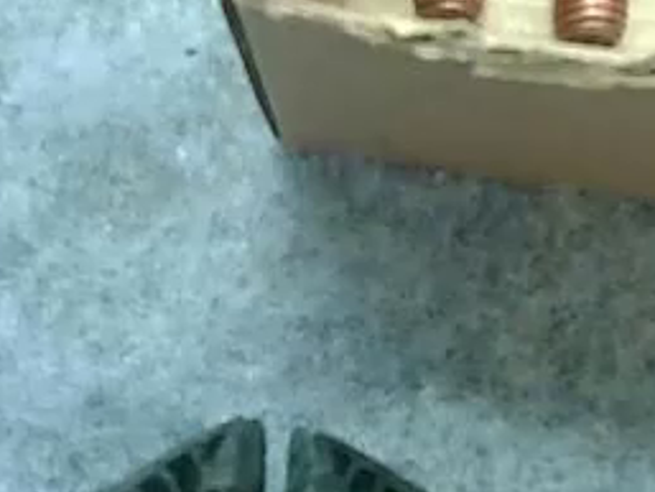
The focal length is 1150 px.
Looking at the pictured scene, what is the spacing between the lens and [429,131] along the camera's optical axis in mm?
134

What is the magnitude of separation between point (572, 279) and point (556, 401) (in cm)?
1.6

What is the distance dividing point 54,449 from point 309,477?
44 millimetres

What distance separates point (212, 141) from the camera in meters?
0.156

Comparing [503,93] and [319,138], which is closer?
[503,93]

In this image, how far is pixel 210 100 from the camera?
157mm

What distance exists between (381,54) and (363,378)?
0.052 metres

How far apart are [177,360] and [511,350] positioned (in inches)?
1.70

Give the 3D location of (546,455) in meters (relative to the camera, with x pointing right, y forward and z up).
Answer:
(0.027, 0.144, -0.026)

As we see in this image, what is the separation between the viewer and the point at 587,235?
0.491 ft

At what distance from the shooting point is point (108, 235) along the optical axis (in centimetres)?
15.4

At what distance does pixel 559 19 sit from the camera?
149 millimetres

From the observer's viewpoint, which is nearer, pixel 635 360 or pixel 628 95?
pixel 628 95

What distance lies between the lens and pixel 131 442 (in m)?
0.147

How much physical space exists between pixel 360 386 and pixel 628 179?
1.67 inches

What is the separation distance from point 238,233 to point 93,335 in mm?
23

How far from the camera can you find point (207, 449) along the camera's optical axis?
121 mm

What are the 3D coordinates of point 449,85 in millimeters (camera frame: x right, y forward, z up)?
(12, 115, 16)

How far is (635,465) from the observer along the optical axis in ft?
0.468

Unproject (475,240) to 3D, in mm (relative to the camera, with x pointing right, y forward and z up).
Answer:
(19, 150, 1)
